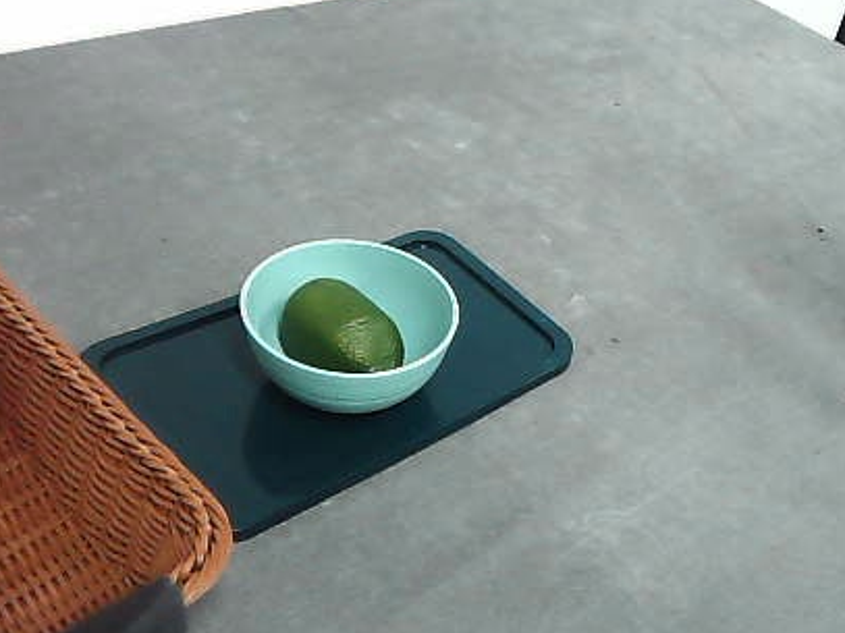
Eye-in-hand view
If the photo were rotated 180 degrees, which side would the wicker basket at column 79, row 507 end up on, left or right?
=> Right.
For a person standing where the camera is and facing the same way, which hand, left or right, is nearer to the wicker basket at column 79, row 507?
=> Left.
